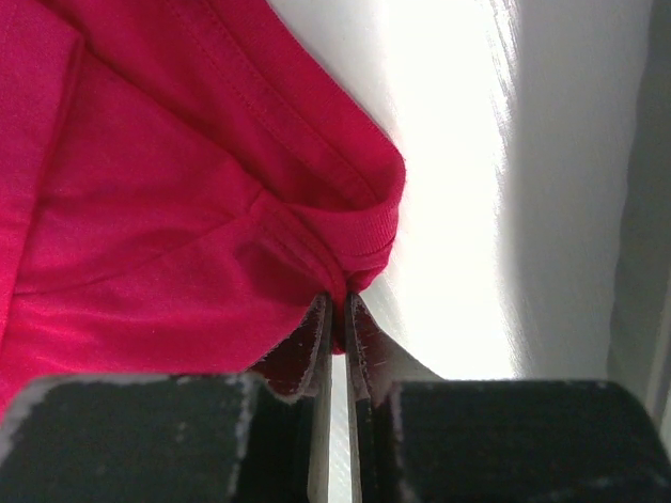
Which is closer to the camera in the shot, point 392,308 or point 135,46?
point 135,46

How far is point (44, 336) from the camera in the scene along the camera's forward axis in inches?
6.60

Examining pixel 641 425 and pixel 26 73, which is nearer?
pixel 641 425

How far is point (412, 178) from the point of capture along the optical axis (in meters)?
0.13

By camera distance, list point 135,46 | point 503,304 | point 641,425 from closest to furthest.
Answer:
point 641,425, point 135,46, point 503,304

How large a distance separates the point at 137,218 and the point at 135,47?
0.05 metres

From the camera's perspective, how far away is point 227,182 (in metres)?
0.13

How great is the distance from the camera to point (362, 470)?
0.210 feet

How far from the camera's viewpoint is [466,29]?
0.360 feet

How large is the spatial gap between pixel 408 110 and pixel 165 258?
9.7 cm

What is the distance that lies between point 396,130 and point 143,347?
0.13 metres

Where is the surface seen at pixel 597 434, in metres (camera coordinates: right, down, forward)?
(0.019, 0.014, 0.030)

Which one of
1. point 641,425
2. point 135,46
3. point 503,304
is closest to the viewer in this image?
point 641,425

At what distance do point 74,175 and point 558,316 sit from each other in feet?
0.58

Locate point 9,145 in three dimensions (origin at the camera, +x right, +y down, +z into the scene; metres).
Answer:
(-0.102, -0.033, 0.129)

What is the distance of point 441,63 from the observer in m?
0.12

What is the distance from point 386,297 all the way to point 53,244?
12.1 cm

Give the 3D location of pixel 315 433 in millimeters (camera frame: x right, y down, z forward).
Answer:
(-3, 29, 66)

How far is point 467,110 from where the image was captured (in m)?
0.12

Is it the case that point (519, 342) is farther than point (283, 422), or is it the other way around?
point (519, 342)

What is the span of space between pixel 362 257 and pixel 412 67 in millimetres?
61

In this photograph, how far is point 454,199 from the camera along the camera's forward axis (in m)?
0.13

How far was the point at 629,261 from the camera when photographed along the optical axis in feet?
0.45
